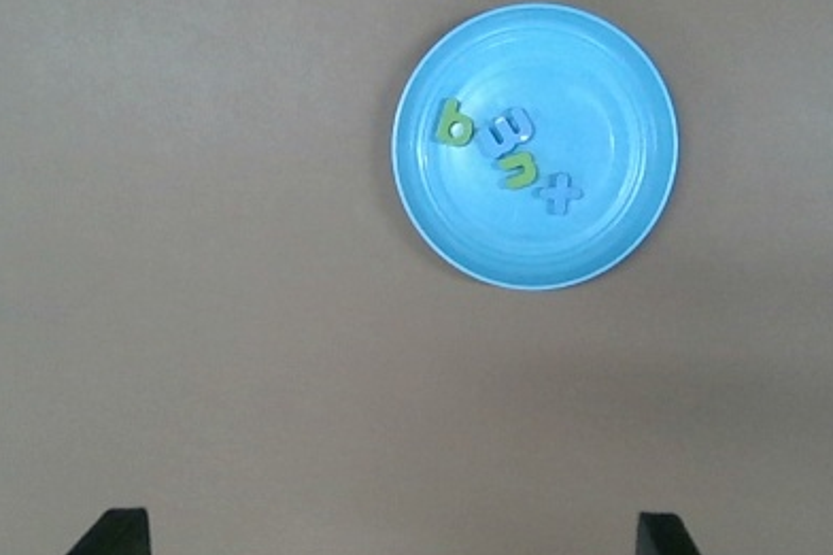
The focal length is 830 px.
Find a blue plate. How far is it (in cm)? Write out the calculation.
Location: (534, 143)
Opposite edges: (534, 5), (534, 288)
Apparent size = 288 - 5 = 283 px
Physical size: about 19.7 cm
Distance = focal length * physical size / apparent size = 830 * 19.7 / 283 = 57.8 cm
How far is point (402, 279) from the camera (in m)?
0.614
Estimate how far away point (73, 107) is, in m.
0.603
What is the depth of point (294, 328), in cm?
62.0
